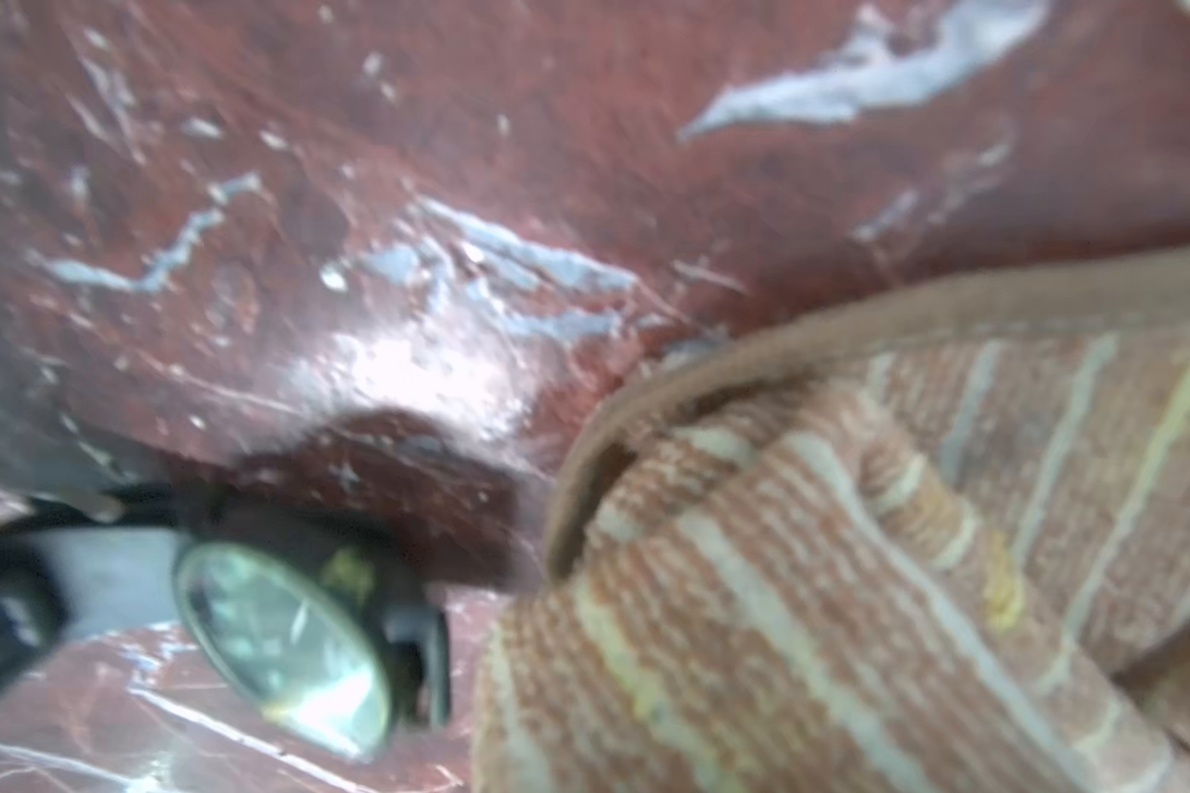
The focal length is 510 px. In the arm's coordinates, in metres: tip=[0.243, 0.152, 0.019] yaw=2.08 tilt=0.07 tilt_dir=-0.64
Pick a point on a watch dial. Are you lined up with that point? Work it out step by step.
Watch dial: at (283, 642)
Going straight down, the gripper lands at: (608, 681)
Error right in the picture ≈ -0.053 m
Error up in the picture ≈ 0.025 m
Picture right, in the arm's axes = (cos(yaw), sin(yaw)) = (cos(2.08), sin(2.08)) = (-0.487, 0.873)
Picture up, in the arm's axes = (-sin(yaw), cos(yaw)) = (-0.873, -0.487)
Move = error right × picture right + error up × picture up = -0.053 × (-0.487, 0.873) + 0.025 × (-0.873, -0.487) = (0.004, -0.058) m
New position = tip + move = (0.243, 0.152) + (0.004, -0.058) = (0.247, 0.094) m
Distance to move = √(0.004² + (-0.058)²) = 0.058 m
Lined up (within 0.02 m)? 0.058 ≥ 0.02, so no
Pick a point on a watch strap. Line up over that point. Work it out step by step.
Watch strap: at (102, 572)
Going straight down, the gripper lands at: (608, 681)
Error right in the picture ≈ -0.082 m
Error up in the picture ≈ 0.033 m
Picture right, in the arm's axes = (cos(yaw), sin(yaw)) = (cos(2.08), sin(2.08)) = (-0.487, 0.873)
Picture up, in the arm's axes = (-sin(yaw), cos(yaw)) = (-0.873, -0.487)
Move = error right × picture right + error up × picture up = -0.082 × (-0.487, 0.873) + 0.033 × (-0.873, -0.487) = (0.011, -0.088) m
New position = tip + move = (0.243, 0.152) + (0.011, -0.088) = (0.254, 0.064) m
Distance to move = √(0.011² + (-0.088)²) = 0.089 m
Lined up already (within 0.02 m)? 0.089 ≥ 0.02, so no
